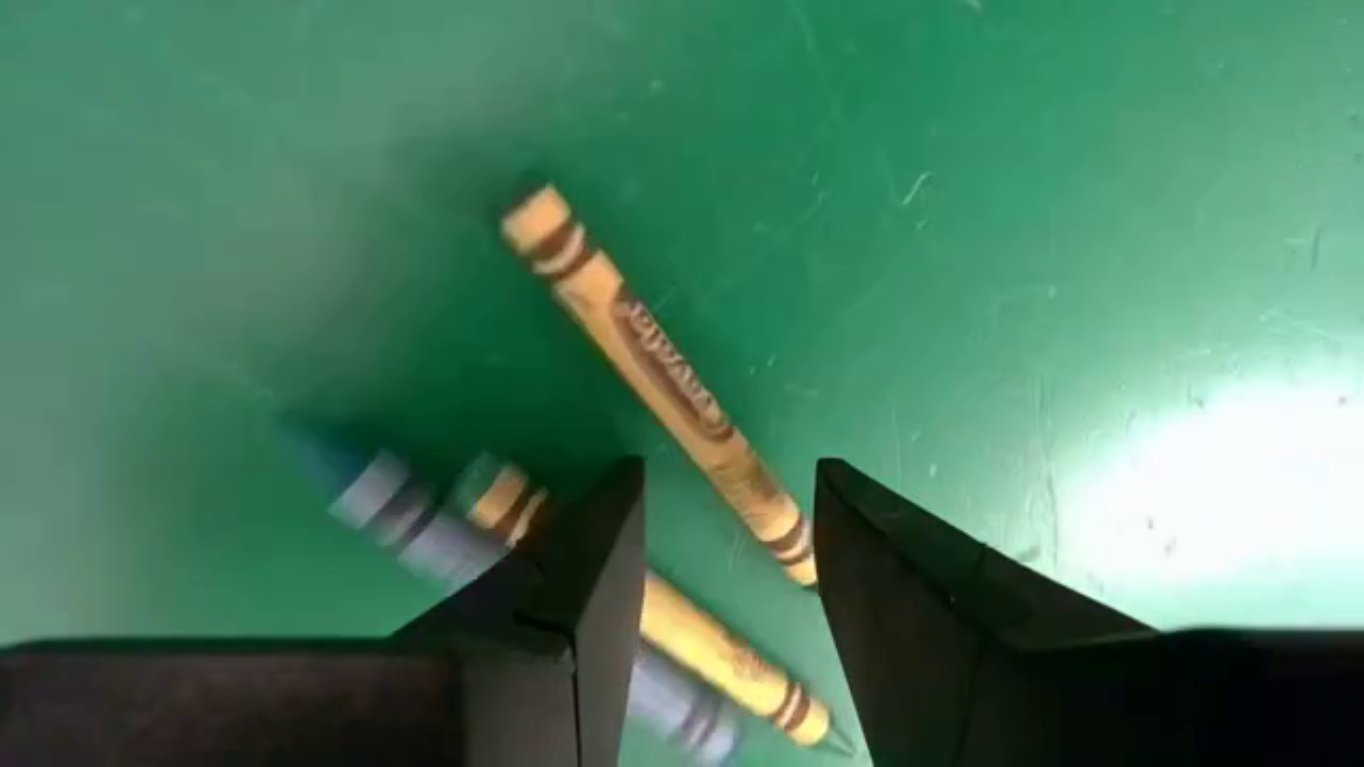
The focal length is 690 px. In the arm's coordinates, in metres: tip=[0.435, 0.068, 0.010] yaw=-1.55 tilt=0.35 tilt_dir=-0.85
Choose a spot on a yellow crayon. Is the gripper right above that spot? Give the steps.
Yellow crayon: pixel (542, 231)
Where the gripper would land: (734, 489)
Gap right in the image ≈ -0.031 m
Gap up in the image ≈ 0.040 m
Image right, in the arm's axes = (cos(yaw), sin(yaw)) = (cos(-1.55), sin(-1.55)) = (0.021, -1.000)
Image up, in the arm's axes = (-sin(yaw), cos(yaw)) = (1.000, 0.021)
Move = gap right * image right + gap up * image up = -0.031 * (0.021, -1.000) + 0.040 * (1.000, 0.021) = (0.039, 0.032) m
Goal = tip + move = (0.435, 0.068) + (0.039, 0.032) = (0.474, 0.100) m
Length of the move = sqrt(0.039^2 + 0.032^2) = 0.050 m
Lined up (within 0.02 m)? 0.050 >= 0.02, so no
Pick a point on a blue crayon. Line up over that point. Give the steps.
Blue crayon: pixel (386, 503)
Where the gripper would land: (734, 489)
Gap right in the image ≈ -0.053 m
Gap up in the image ≈ 0.001 m
Image right, in the arm's axes = (cos(yaw), sin(yaw)) = (cos(-1.55), sin(-1.55)) = (0.021, -1.000)
Image up, in the arm's axes = (-sin(yaw), cos(yaw)) = (1.000, 0.021)
Move = gap right * image right + gap up * image up = -0.053 * (0.021, -1.000) + 0.001 * (1.000, 0.021) = (0.000, 0.053) m
Goal = tip + move = (0.435, 0.068) + (0.000, 0.053) = (0.435, 0.121) m
Length of the move = sqrt(0.000^2 + 0.053^2) = 0.053 m
Already lined up (within 0.02 m)? 0.053 >= 0.02, so no
